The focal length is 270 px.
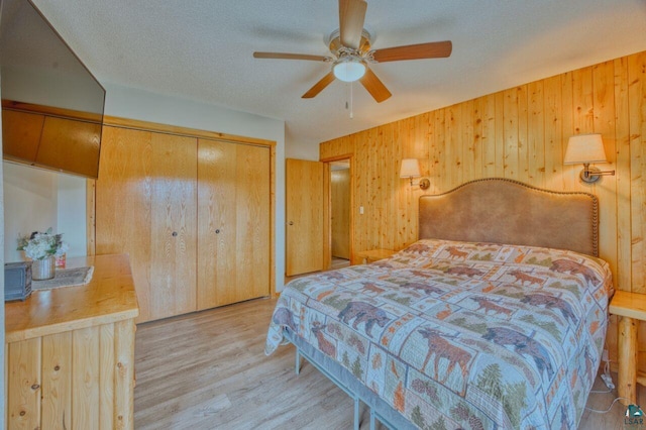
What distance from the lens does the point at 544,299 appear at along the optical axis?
1.58 meters

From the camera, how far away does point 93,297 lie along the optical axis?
1219mm

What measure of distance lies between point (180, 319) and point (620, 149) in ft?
14.4

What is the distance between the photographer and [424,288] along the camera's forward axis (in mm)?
1851

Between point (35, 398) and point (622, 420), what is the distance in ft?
9.52

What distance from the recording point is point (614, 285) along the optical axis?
222cm

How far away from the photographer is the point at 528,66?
2.32 meters

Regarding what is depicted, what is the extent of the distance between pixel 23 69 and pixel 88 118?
26.7 inches

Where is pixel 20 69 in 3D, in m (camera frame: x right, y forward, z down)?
(-1.16, 1.05, -0.56)

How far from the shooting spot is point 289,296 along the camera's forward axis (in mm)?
1957

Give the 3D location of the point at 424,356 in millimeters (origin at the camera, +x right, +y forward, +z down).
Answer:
(418, 1131, 585)

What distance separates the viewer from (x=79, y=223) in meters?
2.61

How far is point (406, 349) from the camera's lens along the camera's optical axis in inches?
46.9

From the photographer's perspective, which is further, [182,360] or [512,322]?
[182,360]

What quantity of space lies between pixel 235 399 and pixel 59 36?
7.27ft

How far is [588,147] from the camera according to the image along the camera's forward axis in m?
2.12

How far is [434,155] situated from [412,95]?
809 mm

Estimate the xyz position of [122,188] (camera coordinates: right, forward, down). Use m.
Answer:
(-2.05, 2.80, -0.27)

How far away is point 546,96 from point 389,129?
176 centimetres

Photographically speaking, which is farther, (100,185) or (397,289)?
(100,185)

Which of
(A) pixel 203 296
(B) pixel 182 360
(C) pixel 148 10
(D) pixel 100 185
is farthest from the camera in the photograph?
(A) pixel 203 296

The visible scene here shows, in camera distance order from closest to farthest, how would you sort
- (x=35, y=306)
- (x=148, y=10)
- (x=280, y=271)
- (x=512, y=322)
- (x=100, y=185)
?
(x=35, y=306) → (x=512, y=322) → (x=148, y=10) → (x=100, y=185) → (x=280, y=271)

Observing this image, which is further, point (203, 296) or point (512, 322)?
point (203, 296)
